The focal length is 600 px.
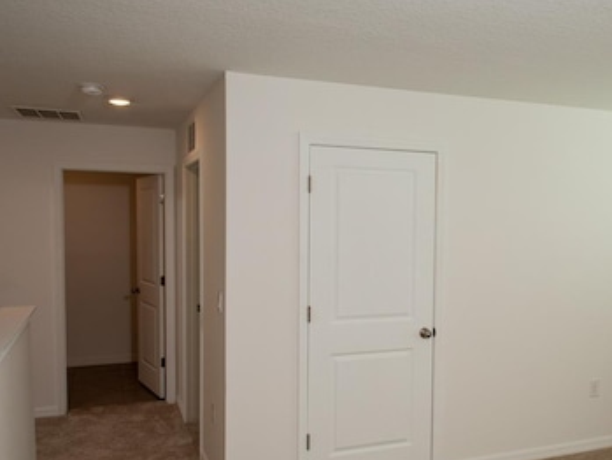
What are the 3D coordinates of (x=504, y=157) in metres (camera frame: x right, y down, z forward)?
(1.29, -0.47, 3.80)

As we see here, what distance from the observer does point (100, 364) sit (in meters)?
6.98

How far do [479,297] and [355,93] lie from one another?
4.94ft

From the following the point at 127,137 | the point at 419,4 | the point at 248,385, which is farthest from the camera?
the point at 127,137

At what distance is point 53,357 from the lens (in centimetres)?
507

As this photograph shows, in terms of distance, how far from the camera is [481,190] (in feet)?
12.3

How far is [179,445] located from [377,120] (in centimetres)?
265

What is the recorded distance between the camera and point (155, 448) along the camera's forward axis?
4268 millimetres

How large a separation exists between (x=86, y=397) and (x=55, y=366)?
0.68 meters

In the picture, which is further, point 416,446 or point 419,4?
point 416,446

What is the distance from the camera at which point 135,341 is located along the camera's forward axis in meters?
7.06

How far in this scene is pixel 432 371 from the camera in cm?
367

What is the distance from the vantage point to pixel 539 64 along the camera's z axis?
2.89 m

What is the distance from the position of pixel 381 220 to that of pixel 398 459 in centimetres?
147

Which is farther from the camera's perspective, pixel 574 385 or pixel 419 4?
pixel 574 385

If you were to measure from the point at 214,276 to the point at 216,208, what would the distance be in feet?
1.32

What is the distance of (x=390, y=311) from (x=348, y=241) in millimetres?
510

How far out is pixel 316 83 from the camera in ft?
11.2

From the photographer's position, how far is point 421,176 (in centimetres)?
362

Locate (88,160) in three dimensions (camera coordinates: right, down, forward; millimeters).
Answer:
(-1731, -550, 5147)

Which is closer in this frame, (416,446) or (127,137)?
(416,446)

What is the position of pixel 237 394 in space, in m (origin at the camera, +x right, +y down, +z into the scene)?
(-0.37, 0.90, 3.33)

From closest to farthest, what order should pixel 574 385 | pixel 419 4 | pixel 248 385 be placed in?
1. pixel 419 4
2. pixel 248 385
3. pixel 574 385
